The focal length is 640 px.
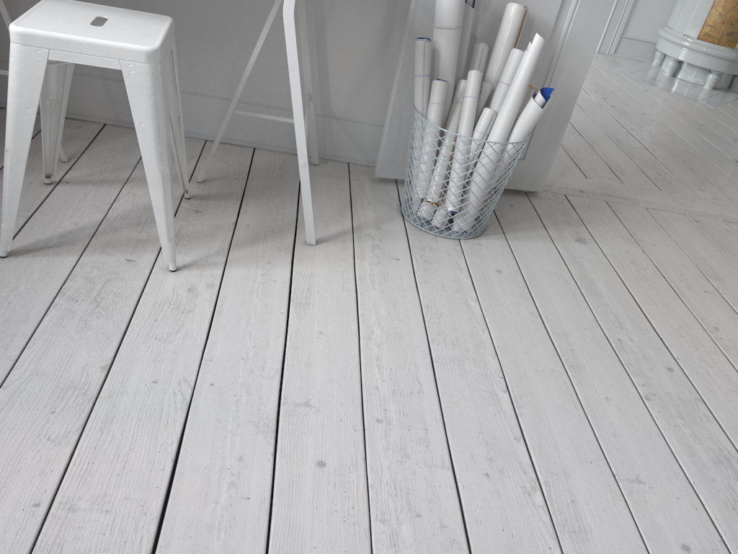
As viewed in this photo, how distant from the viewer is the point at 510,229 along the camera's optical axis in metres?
2.18

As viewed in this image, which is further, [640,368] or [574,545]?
[640,368]

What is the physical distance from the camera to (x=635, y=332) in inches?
70.5

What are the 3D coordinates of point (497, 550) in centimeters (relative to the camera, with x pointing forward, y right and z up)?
(111, 22, -48)

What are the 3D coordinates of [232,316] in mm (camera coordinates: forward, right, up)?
(1505, -322, -98)

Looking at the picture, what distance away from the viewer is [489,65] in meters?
2.02

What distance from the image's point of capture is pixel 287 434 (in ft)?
4.06

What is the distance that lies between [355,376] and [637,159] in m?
2.27

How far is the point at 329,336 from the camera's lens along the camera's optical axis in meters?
1.51

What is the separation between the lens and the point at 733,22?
4.56 m

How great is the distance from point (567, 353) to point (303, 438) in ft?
2.51

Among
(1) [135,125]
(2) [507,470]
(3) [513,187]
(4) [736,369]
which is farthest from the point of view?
(3) [513,187]

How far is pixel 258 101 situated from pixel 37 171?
756 millimetres

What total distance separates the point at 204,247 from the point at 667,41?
452 centimetres

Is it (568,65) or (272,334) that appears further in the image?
(568,65)

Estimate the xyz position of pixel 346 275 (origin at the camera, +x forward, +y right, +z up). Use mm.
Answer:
(1743, -62, -3)

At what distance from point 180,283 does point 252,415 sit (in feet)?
1.53

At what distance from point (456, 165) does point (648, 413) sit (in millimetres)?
896

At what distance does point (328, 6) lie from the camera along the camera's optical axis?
82.3 inches

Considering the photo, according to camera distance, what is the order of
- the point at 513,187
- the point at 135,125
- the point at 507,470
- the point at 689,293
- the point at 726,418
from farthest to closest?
the point at 513,187, the point at 689,293, the point at 726,418, the point at 135,125, the point at 507,470

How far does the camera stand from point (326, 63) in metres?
2.19

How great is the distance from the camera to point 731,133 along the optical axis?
3.87m

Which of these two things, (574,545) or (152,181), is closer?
(574,545)
